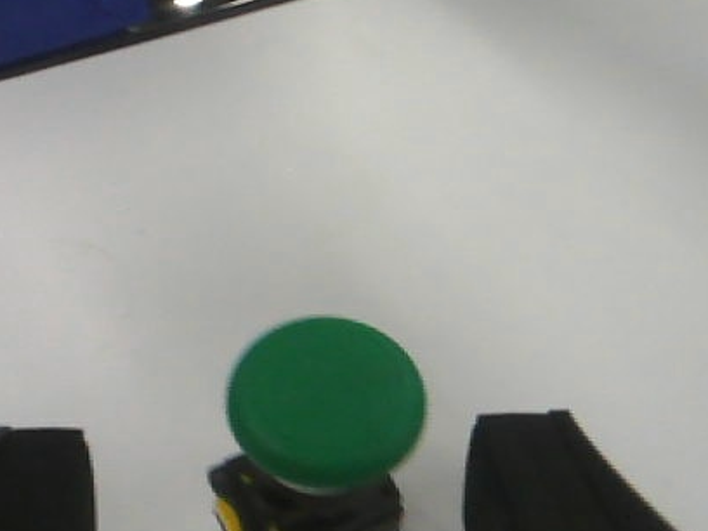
[INFO] distance from camera to the white table at pixel (523, 137) (inches): 13.6
[INFO] pixel (75, 73) vs the green button at pixel (327, 403) farther: pixel (75, 73)
[INFO] depth to pixel (559, 280) (inches): 11.5
[INFO] pixel (629, 250) depth (from camera) (inches): 12.0
